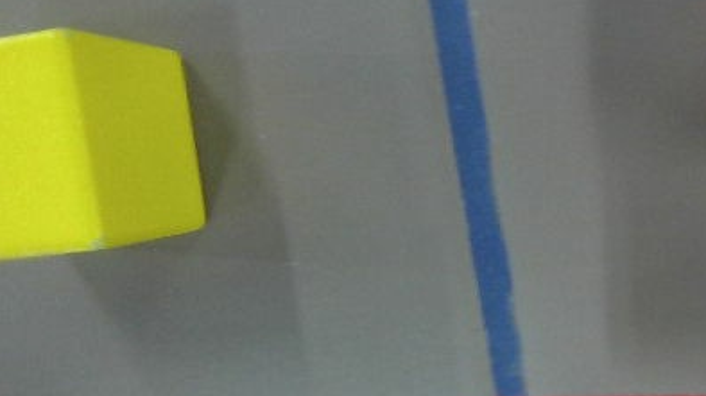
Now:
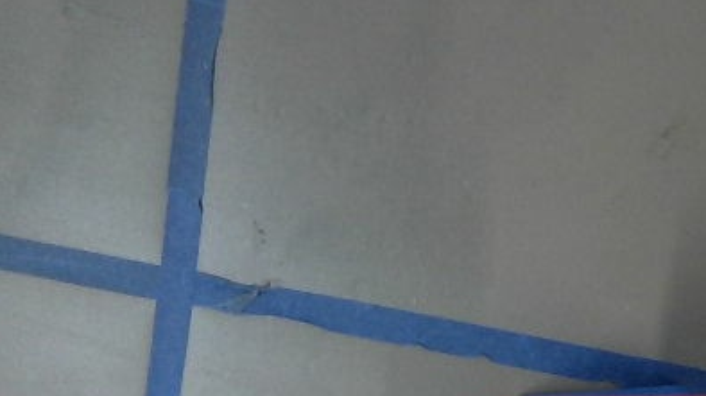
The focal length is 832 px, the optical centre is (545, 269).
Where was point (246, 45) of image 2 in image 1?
out of view
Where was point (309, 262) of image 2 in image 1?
out of view
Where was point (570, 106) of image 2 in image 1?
out of view
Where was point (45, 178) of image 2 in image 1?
out of view
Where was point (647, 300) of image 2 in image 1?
out of view
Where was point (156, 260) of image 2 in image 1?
out of view
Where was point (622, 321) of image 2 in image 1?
out of view
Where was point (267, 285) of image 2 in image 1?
out of view
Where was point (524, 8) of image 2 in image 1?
out of view
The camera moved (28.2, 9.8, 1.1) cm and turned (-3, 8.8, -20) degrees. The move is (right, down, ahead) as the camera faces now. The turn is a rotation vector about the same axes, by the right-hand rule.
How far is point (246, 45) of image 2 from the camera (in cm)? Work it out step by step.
Match in image 1: out of view, so can't triangulate
Depth by eye ≈ 21.8 cm
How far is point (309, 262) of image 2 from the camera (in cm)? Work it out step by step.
Match in image 1: out of view, so can't triangulate
Depth by eye ≈ 22.9 cm
